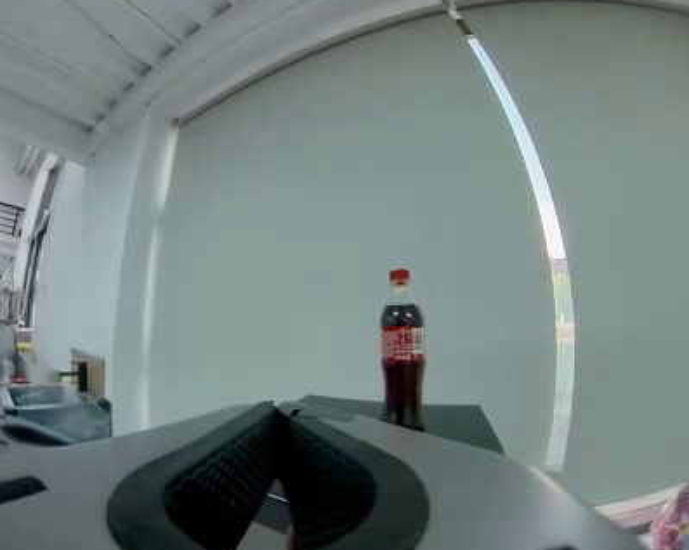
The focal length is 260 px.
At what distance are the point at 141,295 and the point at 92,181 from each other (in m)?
1.262

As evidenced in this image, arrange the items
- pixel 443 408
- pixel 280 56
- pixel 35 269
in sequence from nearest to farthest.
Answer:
pixel 443 408 < pixel 280 56 < pixel 35 269

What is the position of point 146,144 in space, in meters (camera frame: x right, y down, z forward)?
(-1.140, -0.803, 1.178)

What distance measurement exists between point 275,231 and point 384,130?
21.93 inches

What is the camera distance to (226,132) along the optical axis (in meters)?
1.189

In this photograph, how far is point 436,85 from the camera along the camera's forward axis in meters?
0.874

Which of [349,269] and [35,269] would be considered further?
[35,269]

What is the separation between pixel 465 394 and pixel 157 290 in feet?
4.705

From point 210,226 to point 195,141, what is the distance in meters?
0.645

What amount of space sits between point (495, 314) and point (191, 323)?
1.161 meters

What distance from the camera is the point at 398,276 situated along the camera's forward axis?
15.06 inches

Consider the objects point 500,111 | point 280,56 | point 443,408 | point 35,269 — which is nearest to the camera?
point 443,408

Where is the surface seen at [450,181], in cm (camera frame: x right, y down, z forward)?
(34.2, -29.2, 81.4)

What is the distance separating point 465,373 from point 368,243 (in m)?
0.482

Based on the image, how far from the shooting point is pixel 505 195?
2.479ft

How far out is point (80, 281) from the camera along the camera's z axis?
1162 mm

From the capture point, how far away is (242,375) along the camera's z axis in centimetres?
91.7

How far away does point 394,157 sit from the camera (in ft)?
2.892

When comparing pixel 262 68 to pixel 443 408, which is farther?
pixel 262 68

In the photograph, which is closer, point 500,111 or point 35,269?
point 500,111

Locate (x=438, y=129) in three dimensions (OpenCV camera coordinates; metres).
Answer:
(0.339, -0.494, 0.849)

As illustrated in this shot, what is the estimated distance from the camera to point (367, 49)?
39.33 inches

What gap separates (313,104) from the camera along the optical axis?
103.2cm
